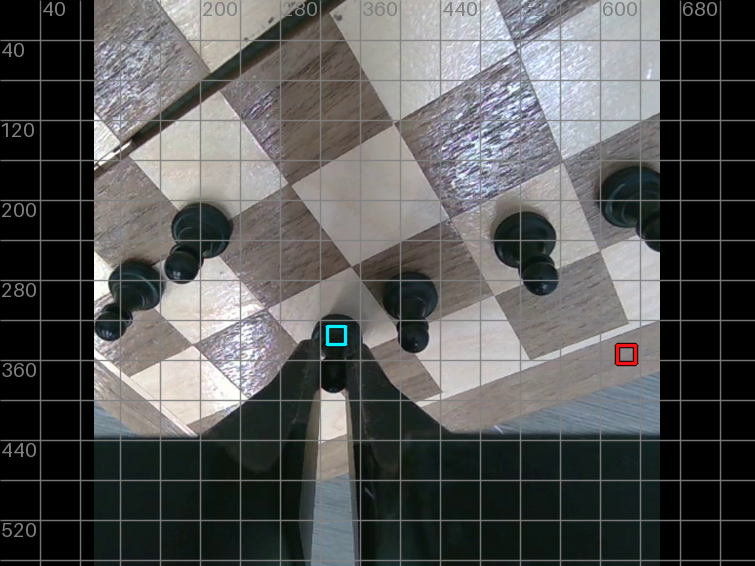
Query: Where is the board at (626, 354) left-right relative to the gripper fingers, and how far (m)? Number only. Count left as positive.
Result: -0.093
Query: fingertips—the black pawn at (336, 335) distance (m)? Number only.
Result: 0.006
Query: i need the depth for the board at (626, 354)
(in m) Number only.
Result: 0.160
